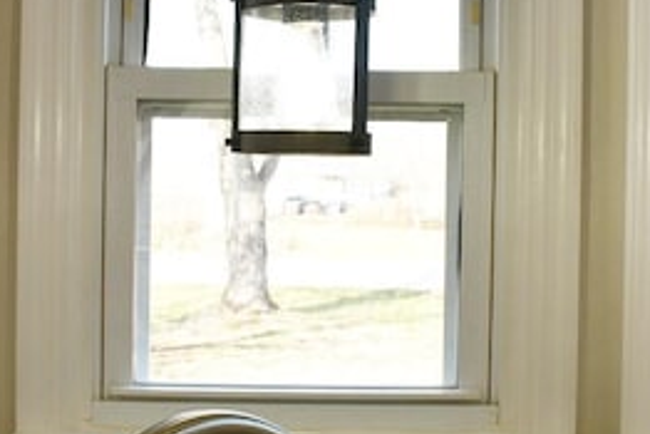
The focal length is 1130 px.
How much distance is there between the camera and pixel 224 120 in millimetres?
1836

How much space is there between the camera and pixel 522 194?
1.78 m

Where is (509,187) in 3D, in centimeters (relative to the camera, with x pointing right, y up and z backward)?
(29, 5, -179)

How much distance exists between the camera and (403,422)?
180 cm

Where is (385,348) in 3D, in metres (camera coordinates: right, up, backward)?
(0.10, -0.21, -1.84)

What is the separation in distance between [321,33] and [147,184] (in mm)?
508

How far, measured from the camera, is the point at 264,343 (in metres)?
1.84

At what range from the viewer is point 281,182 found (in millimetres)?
1833

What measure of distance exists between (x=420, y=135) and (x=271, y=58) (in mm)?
434

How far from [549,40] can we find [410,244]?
0.39 m

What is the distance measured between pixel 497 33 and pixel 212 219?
21.7 inches

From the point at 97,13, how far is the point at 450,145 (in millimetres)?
606

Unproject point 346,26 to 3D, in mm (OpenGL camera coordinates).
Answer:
(27, 249, -1459)

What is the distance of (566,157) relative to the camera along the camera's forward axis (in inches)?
69.9

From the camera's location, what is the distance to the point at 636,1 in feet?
5.78

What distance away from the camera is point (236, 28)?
1.51m

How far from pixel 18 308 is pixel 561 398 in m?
0.87

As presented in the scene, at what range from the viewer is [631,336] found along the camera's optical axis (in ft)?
5.80
